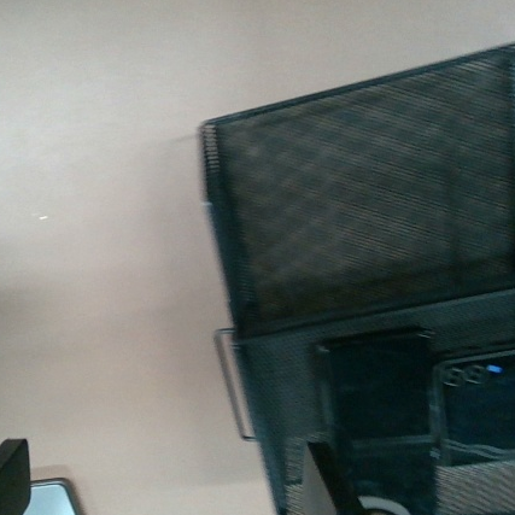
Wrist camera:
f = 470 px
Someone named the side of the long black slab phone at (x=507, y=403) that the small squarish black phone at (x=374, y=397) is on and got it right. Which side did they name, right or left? left
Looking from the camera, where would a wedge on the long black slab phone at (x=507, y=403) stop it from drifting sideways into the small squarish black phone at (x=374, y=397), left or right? left
